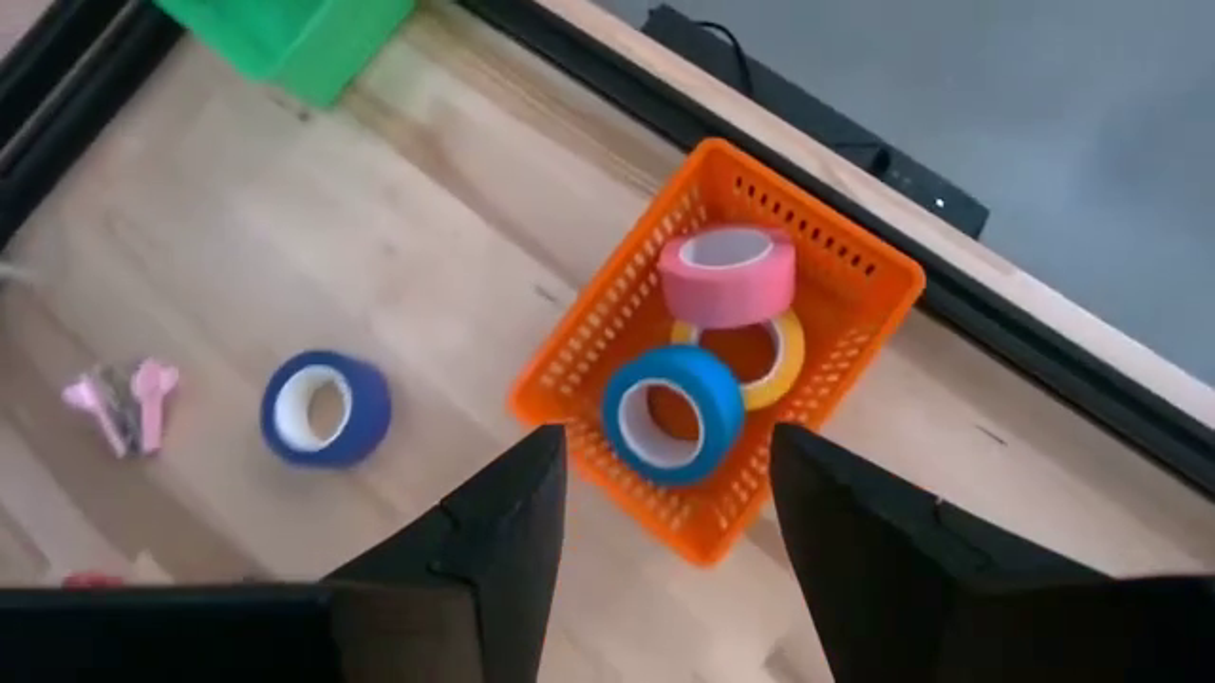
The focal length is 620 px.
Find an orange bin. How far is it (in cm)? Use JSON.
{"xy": [859, 277], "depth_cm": 27.0}
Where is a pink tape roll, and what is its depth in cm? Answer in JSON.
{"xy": [728, 266], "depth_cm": 26.3}
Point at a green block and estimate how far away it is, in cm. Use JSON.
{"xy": [300, 44], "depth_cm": 33.2}
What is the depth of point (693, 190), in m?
0.29
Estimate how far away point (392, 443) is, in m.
0.33
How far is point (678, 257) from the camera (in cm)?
27.6
